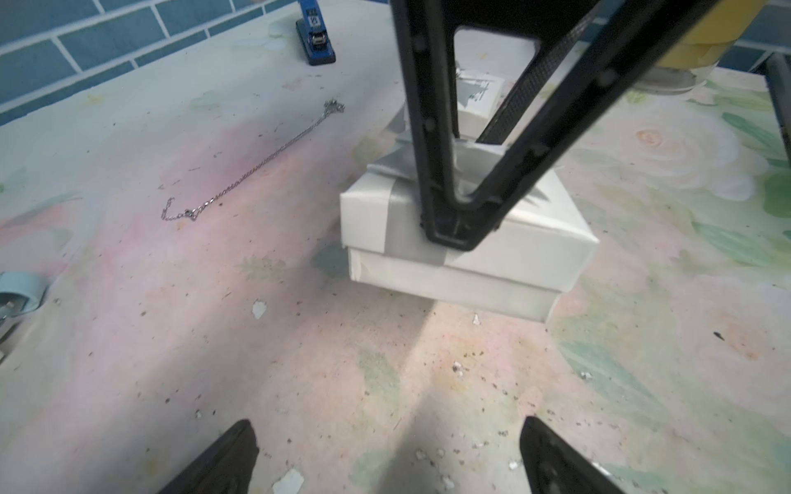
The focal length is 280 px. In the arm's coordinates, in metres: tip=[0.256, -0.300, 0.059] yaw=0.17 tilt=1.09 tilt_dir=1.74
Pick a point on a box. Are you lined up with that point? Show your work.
Box: pixel (513, 252)
Spot straight below the gripper: (387, 438)
Error right in the image ≈ 0.040 m
Error up in the image ≈ 0.040 m
Image right, in the arm's axes = (cos(yaw), sin(yaw)) = (cos(0.17), sin(0.17)) = (0.986, 0.169)
Image up, in the arm's axes = (-sin(yaw), cos(yaw)) = (-0.169, 0.986)
Move = error right × image right + error up × image up = 0.040 × (0.986, 0.169) + 0.040 × (-0.169, 0.986) = (0.033, 0.046) m
Target = tip + move = (0.256, -0.300) + (0.033, 0.046) = (0.289, -0.254) m
Distance to move = √(0.033² + 0.046²) = 0.057 m
Lined up (within 0.02 m)? 0.057 ≥ 0.02, so no
